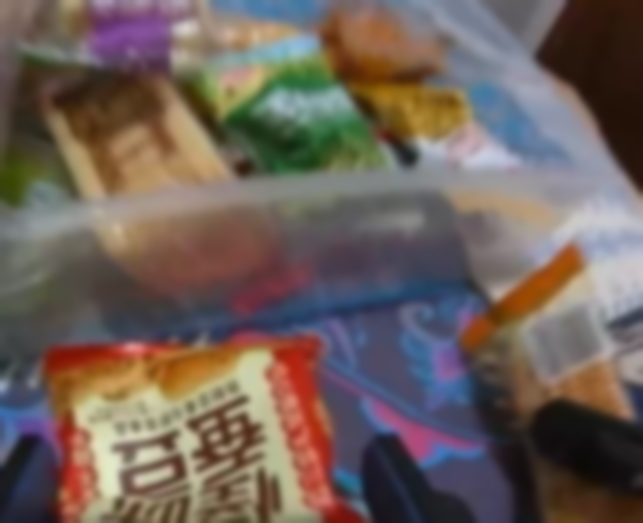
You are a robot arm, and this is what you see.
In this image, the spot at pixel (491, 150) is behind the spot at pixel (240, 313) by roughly 3.6 cm.
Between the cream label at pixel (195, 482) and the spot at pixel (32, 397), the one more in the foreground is the cream label at pixel (195, 482).
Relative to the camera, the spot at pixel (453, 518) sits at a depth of 8.2 cm.
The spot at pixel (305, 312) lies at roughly 17.9 cm from the camera.
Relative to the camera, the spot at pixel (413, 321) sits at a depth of 19.2 cm.
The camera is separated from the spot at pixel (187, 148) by 13.2 cm.
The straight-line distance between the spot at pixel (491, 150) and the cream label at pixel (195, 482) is 16.4 cm.
